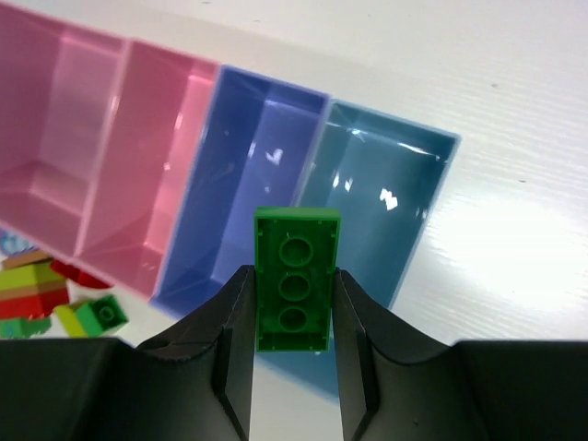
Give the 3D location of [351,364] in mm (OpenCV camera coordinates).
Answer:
(15, 38, 95)

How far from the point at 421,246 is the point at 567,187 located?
0.100 m

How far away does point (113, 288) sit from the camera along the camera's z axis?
35.1 centimetres

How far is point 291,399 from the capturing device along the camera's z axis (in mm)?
298

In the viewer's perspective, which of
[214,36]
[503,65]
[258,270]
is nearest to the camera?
[258,270]

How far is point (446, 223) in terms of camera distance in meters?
0.255

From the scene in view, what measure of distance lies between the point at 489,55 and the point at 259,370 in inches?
11.65

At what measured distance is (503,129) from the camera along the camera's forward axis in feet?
0.793

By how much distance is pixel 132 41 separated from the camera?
0.802 feet

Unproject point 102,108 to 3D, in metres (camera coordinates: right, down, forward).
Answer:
(-0.179, -0.105, 0.342)

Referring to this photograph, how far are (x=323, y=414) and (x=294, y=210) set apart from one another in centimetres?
22.6

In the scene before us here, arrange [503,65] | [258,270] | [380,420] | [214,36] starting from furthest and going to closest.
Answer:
[214,36] > [503,65] > [258,270] > [380,420]

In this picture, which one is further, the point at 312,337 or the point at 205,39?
the point at 205,39

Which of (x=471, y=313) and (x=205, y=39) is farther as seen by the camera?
(x=205, y=39)

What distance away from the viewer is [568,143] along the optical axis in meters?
0.231

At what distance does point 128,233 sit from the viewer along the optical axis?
1.024 ft

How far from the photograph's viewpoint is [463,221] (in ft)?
0.826

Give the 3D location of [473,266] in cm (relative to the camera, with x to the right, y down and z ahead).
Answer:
(12.6, 3.2, 25.1)

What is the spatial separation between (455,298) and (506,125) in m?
0.124

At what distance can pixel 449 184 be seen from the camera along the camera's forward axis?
25.4cm

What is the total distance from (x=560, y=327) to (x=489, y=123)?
5.71 inches

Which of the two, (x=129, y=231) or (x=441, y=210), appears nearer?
(x=441, y=210)

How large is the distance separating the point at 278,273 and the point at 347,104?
0.371 feet
